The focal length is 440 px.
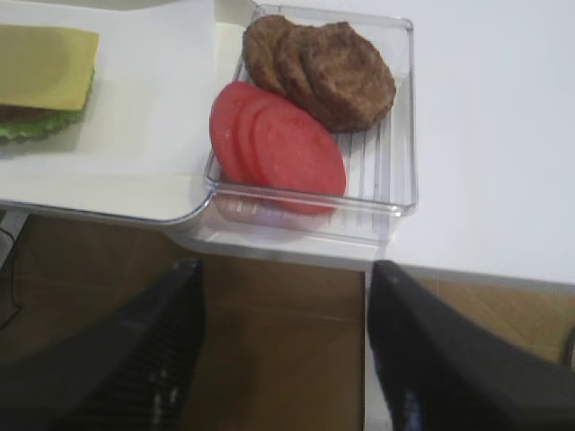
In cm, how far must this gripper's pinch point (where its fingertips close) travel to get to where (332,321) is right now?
102.9

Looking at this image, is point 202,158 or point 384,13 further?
point 384,13

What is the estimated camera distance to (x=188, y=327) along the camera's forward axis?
0.339ft

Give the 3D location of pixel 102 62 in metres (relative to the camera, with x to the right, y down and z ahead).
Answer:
(-0.167, -0.124, 0.394)

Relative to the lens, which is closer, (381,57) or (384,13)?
(381,57)

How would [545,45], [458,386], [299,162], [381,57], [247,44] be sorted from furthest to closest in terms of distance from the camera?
[545,45] > [381,57] > [247,44] > [299,162] > [458,386]

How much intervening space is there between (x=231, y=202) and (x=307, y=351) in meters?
0.859

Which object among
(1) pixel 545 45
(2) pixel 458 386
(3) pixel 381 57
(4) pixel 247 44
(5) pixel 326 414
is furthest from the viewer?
(5) pixel 326 414

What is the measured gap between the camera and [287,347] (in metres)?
1.069

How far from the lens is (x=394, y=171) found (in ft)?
1.116

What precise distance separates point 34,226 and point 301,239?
113.6 cm

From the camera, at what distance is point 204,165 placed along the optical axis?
334 millimetres

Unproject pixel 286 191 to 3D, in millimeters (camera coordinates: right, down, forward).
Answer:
(-2, -6, 268)

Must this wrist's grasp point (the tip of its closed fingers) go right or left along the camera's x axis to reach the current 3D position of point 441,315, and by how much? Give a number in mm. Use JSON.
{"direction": "right", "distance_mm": 30}

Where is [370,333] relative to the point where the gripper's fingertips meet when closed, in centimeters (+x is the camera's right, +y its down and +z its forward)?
(2.2, 1.0, -0.4)

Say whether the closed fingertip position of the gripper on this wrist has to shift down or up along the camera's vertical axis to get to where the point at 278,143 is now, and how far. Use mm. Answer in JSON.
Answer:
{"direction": "up", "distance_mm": 65}

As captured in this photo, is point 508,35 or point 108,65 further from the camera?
point 508,35

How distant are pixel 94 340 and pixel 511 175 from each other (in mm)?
342

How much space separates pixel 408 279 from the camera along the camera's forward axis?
0.104m

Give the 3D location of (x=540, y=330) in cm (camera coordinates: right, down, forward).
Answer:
(61.6, 31.8, 108.9)

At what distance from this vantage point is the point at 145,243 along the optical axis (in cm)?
118.2

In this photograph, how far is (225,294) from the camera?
3.734 ft

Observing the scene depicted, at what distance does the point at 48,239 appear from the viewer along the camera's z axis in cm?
117.8

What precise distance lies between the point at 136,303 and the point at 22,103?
27.9 cm

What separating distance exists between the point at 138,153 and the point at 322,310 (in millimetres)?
869

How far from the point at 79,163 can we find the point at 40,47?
0.317 feet

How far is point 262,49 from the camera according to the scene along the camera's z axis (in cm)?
32.8
